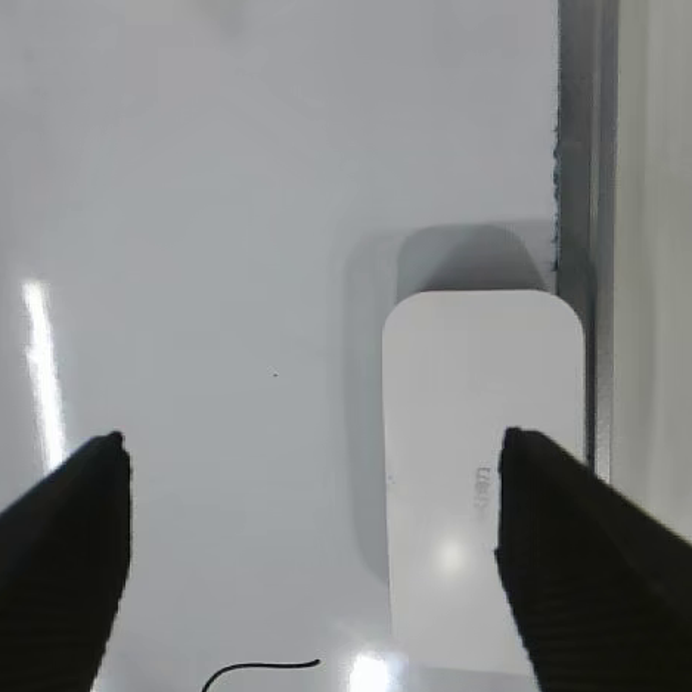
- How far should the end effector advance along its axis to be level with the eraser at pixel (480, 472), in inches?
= 3.8
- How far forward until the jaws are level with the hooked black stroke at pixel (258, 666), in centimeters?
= 11.6
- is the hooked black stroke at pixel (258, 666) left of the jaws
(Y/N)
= Y
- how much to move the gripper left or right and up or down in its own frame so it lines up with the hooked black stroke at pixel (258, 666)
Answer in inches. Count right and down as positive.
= (-0.8, 7.0)
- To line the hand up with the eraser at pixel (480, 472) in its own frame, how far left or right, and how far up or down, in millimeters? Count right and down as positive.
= (57, 69)
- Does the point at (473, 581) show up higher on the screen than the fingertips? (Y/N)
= N
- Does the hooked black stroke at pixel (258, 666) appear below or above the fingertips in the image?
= below
